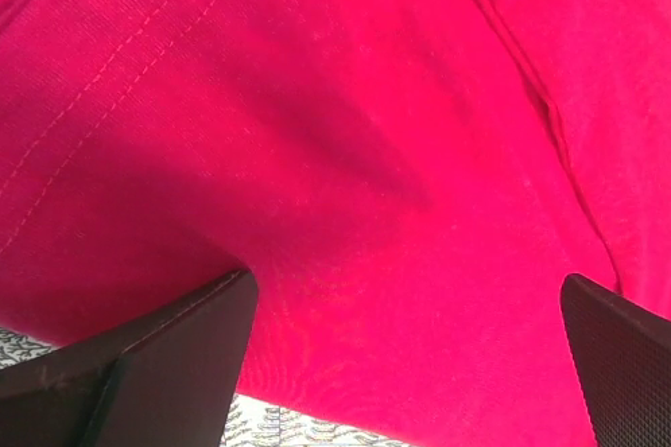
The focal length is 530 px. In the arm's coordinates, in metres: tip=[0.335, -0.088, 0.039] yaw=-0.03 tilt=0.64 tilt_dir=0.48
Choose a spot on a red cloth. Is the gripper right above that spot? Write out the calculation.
Red cloth: at (417, 107)
Spot straight below the gripper: (362, 241)
Offset right in the picture ≈ 0.018 m
Offset up in the picture ≈ 0.042 m
Picture right, in the arm's axes = (cos(yaw), sin(yaw)) = (cos(-0.03), sin(-0.03)) = (1.000, -0.030)
Picture up, in the arm's axes = (-sin(yaw), cos(yaw)) = (0.030, 1.000)
Move = offset right · picture right + offset up · picture up = 0.018 · (1.000, -0.030) + 0.042 · (0.030, 1.000) = (0.019, 0.041) m
New position = tip + move = (0.335, -0.088) + (0.019, 0.041) = (0.354, -0.047) m
Distance to move = √(0.019² + 0.041²) = 0.045 m
Lined up (within 0.02 m)? 0.045 ≥ 0.02, so no
